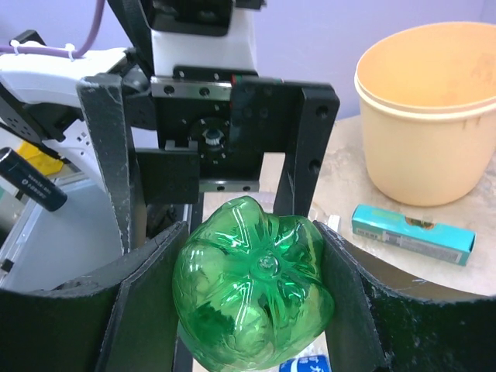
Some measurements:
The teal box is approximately 5.5 cm in width.
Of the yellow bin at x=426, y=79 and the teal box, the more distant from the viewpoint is the yellow bin.
